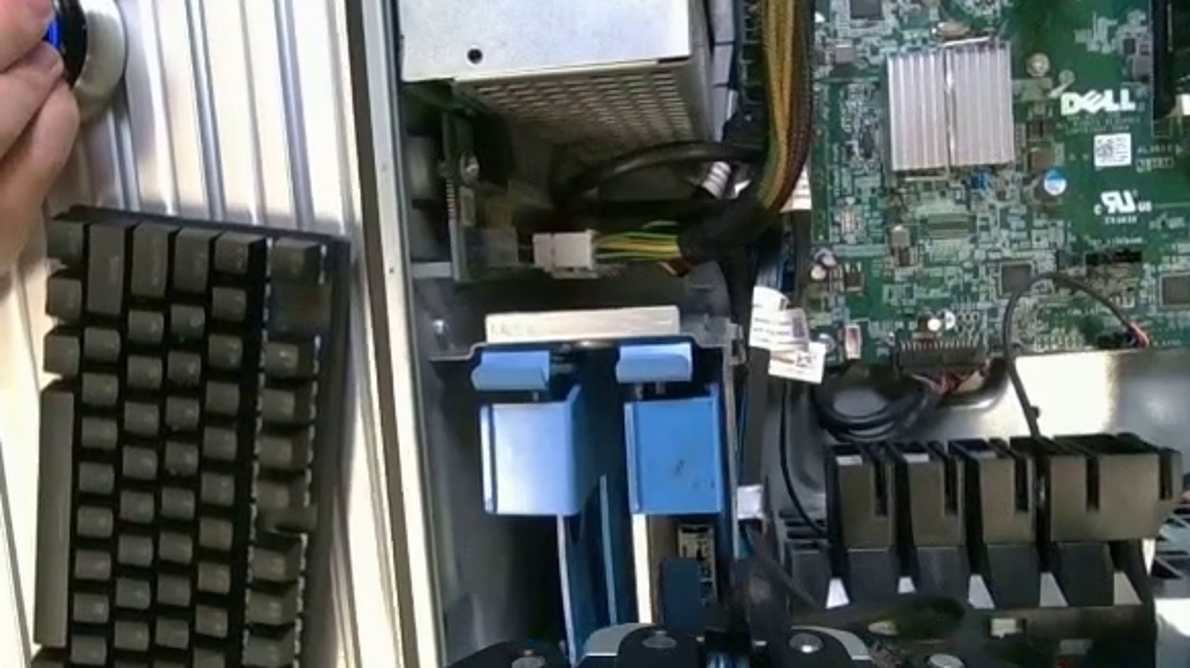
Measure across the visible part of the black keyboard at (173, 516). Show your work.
Real size: about 12.2 cm
Edge pixels: (39, 512), (322, 522)
Size in pixels = sqrt((322 - 39)^2 + (522 - 512)^2) = 283 px
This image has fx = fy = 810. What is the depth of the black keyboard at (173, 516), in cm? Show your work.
Distance = focal length * real size / size in pixels = 810 * 12.2 / 283 = 34.9 cm
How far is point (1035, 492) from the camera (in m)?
0.240
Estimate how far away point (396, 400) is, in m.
0.175
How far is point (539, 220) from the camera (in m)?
0.246
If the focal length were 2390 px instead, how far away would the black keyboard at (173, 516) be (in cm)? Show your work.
Distance = focal length * real size / size in pixels = 2390 * 12.2 / 283 = 103.0 cm
